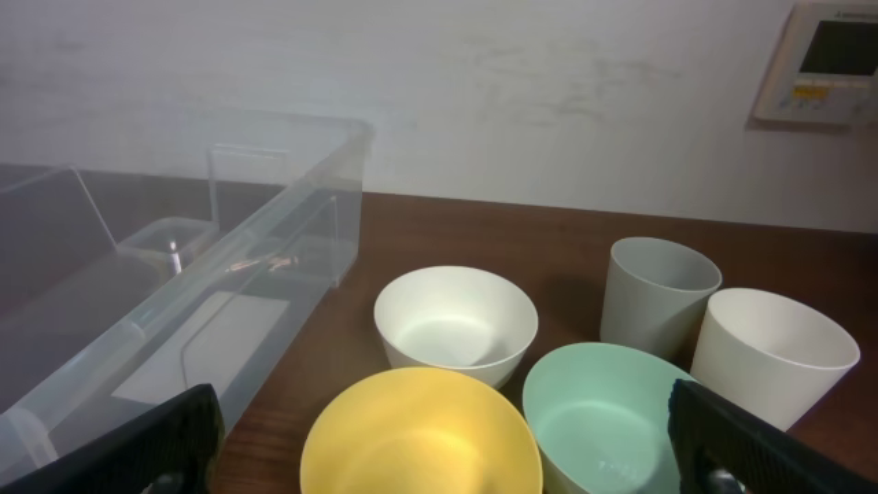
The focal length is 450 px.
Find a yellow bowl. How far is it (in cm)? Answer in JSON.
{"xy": [419, 432], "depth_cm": 27.9}
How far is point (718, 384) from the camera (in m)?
0.275
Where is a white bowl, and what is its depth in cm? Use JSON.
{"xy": [456, 316], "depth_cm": 38.0}
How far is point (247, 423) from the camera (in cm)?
28.7
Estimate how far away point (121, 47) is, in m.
0.568
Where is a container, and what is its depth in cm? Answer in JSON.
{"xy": [181, 207], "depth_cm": 50.2}
